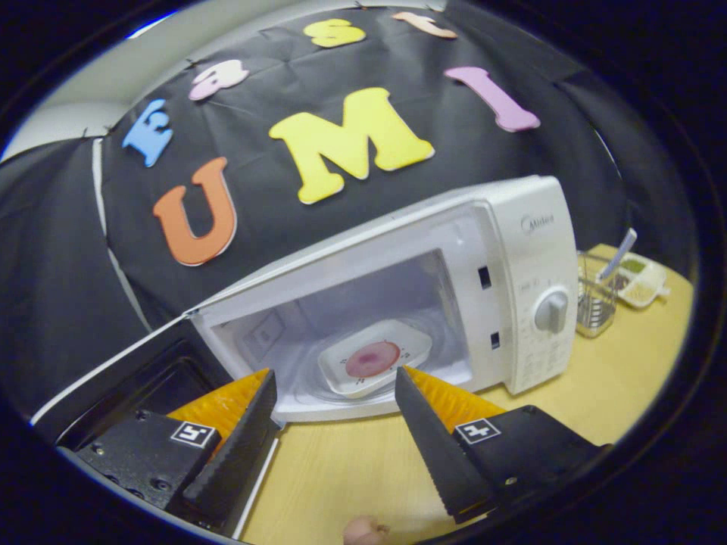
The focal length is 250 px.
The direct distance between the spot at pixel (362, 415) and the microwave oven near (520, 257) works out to 28.0cm.
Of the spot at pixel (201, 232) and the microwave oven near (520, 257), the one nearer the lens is the microwave oven near (520, 257).
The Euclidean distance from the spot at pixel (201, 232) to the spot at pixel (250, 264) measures 18.5cm.
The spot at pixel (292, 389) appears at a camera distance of 33.1cm.
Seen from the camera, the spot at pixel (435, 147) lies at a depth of 48.5cm.
